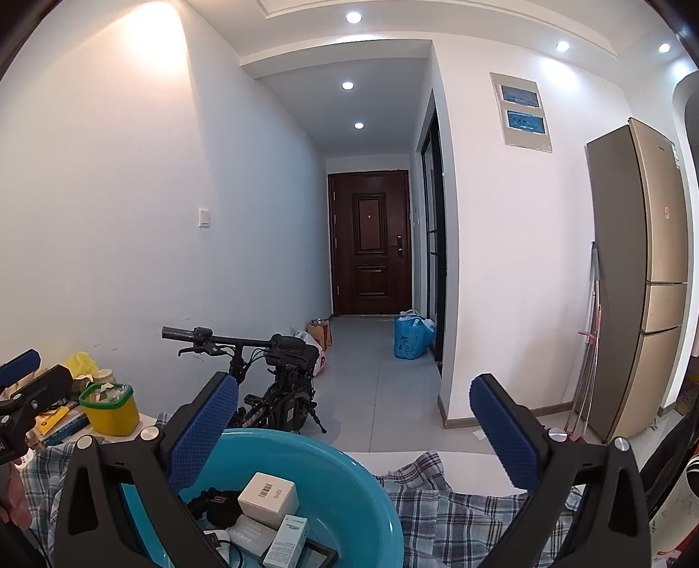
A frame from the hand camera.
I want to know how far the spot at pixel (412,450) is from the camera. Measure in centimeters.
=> approx. 129 centimeters
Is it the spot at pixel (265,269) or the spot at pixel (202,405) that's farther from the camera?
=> the spot at pixel (265,269)
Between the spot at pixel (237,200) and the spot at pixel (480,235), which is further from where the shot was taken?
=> the spot at pixel (237,200)
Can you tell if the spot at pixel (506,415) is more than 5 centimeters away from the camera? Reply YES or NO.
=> YES
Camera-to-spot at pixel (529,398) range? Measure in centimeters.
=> approx. 135 centimeters
